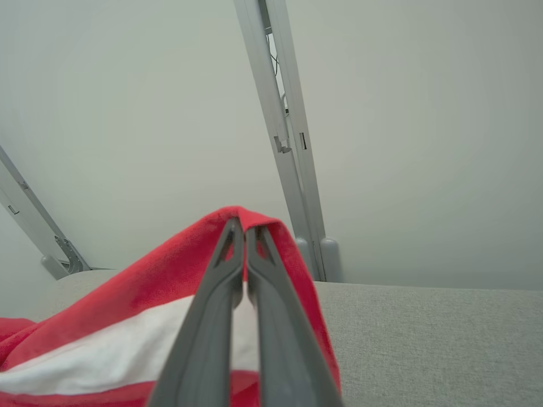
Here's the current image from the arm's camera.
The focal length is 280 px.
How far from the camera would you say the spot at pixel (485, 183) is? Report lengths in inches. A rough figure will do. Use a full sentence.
From the lens, the spot at pixel (485, 183) is about 20 in away.
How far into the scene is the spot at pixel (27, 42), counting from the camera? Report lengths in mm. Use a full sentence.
Relative to the camera, the spot at pixel (27, 42) sits at a depth of 599 mm.
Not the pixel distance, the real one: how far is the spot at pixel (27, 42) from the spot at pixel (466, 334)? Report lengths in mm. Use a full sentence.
The estimated distance from the spot at pixel (466, 334) to the spot at pixel (27, 42) is 1011 mm.
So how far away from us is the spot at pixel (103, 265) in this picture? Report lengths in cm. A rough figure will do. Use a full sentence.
The camera sees the spot at pixel (103, 265) at a depth of 109 cm.
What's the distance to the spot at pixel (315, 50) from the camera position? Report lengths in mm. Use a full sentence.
The range from the camera to the spot at pixel (315, 50) is 471 mm.
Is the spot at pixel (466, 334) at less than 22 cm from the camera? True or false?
False.
